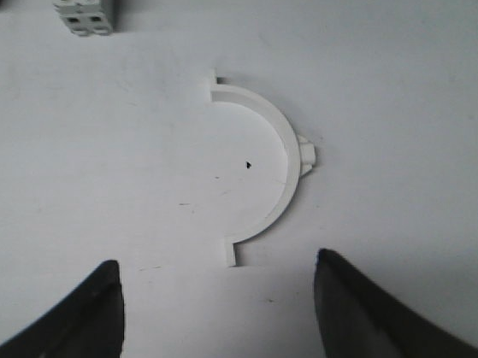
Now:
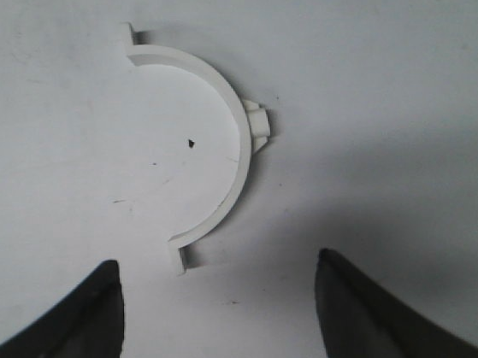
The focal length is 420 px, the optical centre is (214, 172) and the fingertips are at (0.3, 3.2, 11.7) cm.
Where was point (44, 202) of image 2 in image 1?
[122, 198]
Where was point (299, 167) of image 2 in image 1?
[334, 194]
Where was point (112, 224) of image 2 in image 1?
[176, 222]
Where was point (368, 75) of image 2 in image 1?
[394, 129]
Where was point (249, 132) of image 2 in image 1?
[300, 159]
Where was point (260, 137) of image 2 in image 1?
[307, 164]
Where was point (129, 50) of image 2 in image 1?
[213, 87]
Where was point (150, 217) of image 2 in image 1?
[207, 219]
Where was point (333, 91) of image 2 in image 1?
[367, 138]
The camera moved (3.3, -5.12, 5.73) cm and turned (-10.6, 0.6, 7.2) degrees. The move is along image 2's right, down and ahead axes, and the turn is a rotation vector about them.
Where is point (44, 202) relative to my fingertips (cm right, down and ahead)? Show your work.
In image 1: (122, 198)
Lens distortion: small
Without the rotation = (122, 198) rotated by (10.6, -0.6, -7.2) degrees = (116, 132)
Parallax in x = 116 − 44 = 72 px
Pixels from centre = 116 − 214 = -98 px
Depth = (focal length × move right − pixels from centre × move ahead) / parallax = (420 × 3.3 − (-98) × 5.73) / 72 = (1386 − (-561.54)) / 72 = 1947.54 / 72 = 27.0 cm
Right of the camera = (x − centre x) × depth / focal length = (44 − 214) × 27.0 / 420 = -10.9 cm
Down from the camera = (y − centre y) × depth / focal length = (202 − 172) × 27.0 / 420 = 1.9 cm
From the fingertips = (right, down, depth) − fingertips = (-10.9, 1.9, 27.0) − (0.3, 3.2, 11.7) = (-11.2, -1.3, 15.3) cm
If I closed now, would that point be between the fingertips? no
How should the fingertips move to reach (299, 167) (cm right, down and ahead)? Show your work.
In image 1: (334, 194)
Lens distortion: small
Without the rotation = (334, 194) rotated by (10.6, -0.6, -7.2) degrees = (327, 101)
Parallax in y = 101 − 167 = -66 px
Pixels from centre = 101 − 172 = -71 px
Depth = (focal length × move down − pixels from centre × move ahead) / parallax = (420 × (-5.12) − (-71) × 5.73) / (-66) = (-2150.4 − (-406.83)) / (-66) = -1743.57 / (-66) = 26.4 cm
Right of the camera = (x − centre x) × depth / focal length = (299 − 214) × 26.4 / 420 = 5.3 cm
Down from the camera = (y − centre y) × depth / focal length = (167 − 172) × 26.4 / 420 = -0.3 cm
From the fingertips = (right, down, depth) − fingertips = (5.3, -0.3, 26.4) − (0.3, 3.2, 11.7) = (5.0, -3.5, 14.7) cm
If I closed now, would that point be between the fingertips? no
